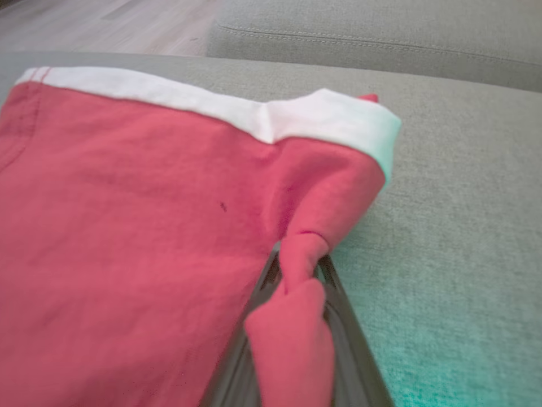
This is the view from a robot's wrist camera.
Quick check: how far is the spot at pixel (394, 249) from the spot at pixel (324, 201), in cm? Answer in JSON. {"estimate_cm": 4.2}
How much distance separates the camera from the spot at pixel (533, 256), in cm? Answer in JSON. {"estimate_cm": 10.2}
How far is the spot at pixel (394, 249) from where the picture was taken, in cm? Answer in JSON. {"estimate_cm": 10.8}
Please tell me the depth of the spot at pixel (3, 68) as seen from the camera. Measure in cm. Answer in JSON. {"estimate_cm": 25.7}
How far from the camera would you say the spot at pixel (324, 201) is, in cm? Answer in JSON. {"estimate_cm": 9.0}
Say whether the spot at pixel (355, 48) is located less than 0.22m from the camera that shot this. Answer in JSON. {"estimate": false}
